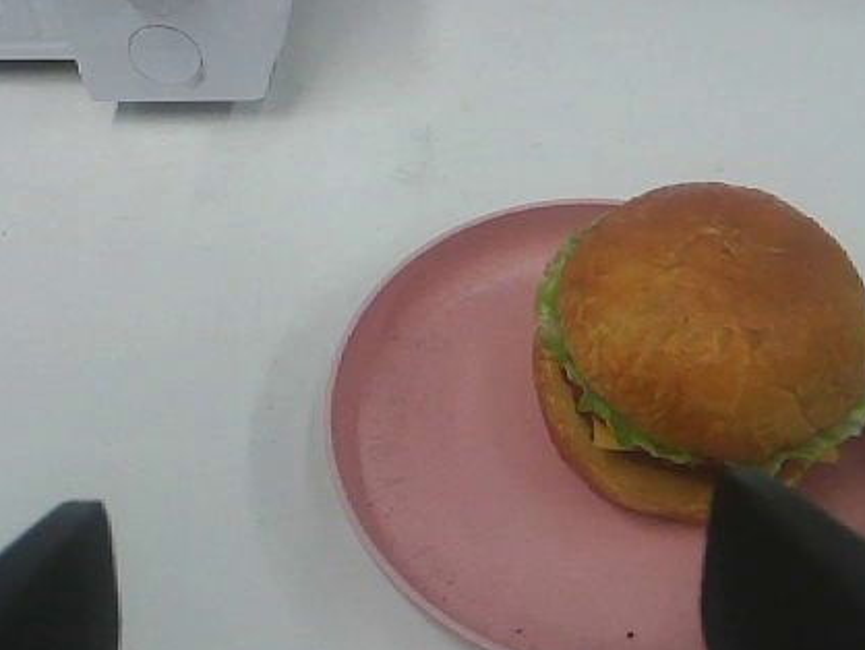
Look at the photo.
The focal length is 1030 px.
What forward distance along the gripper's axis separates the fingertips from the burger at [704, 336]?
roughly 194 mm

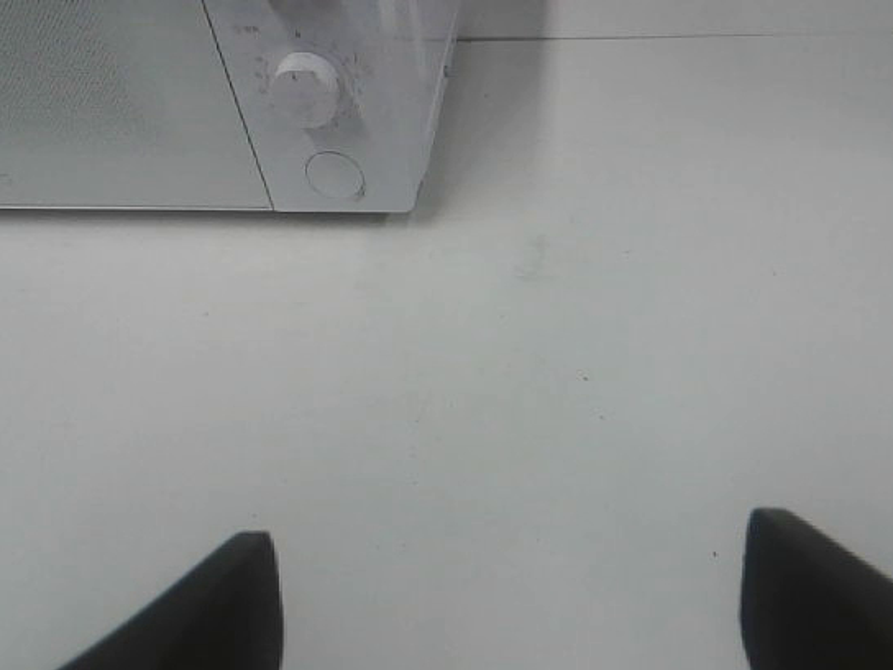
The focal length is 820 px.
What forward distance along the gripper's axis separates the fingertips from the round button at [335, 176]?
roughly 419 mm

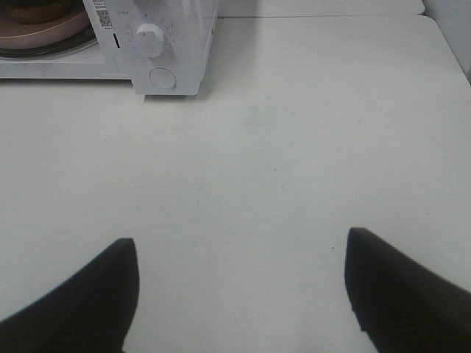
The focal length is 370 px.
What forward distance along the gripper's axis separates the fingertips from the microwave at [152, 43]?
roughly 374 mm

